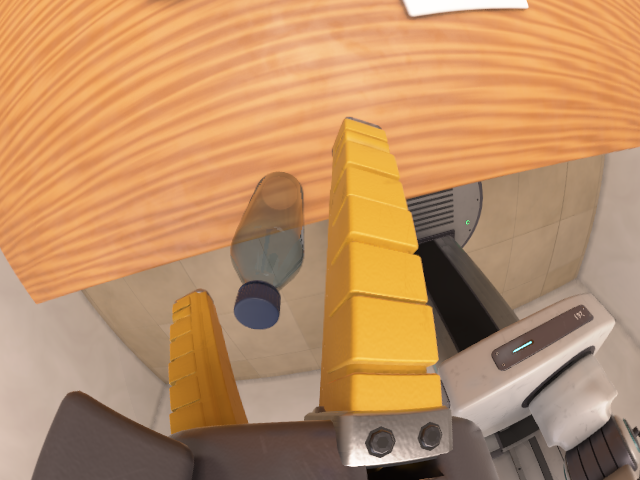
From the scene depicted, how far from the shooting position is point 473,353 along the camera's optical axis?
11.13 inches

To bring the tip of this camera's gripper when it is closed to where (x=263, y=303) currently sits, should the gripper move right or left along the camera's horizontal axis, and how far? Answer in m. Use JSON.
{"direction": "left", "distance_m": 0.030}

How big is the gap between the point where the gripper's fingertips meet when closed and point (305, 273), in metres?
1.19

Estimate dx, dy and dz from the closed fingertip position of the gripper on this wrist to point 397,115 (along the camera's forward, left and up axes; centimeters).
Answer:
(16.9, -10.3, 17.5)

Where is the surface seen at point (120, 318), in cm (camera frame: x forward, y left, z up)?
(144.0, 136.2, -53.6)

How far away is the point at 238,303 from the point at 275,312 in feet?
0.08

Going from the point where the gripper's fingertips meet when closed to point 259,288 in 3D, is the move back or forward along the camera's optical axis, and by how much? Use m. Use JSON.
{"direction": "forward", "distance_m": 0.025}

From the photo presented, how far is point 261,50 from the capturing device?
0.852ft

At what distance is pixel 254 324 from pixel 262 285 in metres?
0.03

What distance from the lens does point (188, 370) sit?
8.9 centimetres

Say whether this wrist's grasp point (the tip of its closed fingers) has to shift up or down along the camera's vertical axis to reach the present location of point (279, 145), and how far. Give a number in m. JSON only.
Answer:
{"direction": "up", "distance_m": 0.135}

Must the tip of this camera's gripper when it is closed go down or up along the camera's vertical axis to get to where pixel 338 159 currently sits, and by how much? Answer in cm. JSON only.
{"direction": "up", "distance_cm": 4.2}

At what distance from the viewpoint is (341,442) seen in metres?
0.03

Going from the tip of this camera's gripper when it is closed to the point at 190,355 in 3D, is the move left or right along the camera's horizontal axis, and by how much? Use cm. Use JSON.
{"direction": "left", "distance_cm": 4.9}

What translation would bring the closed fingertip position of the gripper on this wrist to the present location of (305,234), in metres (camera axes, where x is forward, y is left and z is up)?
(1.068, 0.060, 0.041)

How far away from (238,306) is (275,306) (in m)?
0.02

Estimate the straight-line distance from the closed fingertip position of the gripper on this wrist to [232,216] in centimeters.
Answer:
26.0

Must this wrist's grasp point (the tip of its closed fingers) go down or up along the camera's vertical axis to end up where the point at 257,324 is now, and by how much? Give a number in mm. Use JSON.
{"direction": "down", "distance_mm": 39}

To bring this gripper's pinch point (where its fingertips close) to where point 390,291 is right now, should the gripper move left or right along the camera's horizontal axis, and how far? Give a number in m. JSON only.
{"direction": "right", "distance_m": 0.018}

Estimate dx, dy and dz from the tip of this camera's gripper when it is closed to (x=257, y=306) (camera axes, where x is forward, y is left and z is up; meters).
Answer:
(0.020, 0.034, -0.024)
